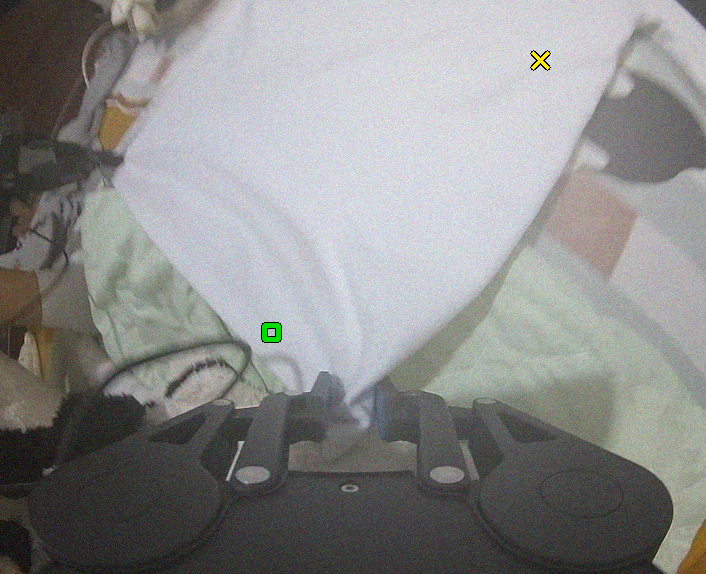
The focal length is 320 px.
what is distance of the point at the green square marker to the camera about 15.4 centimetres
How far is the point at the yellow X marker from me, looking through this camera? about 12.1 centimetres
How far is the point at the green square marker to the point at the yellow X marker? about 21.2 centimetres
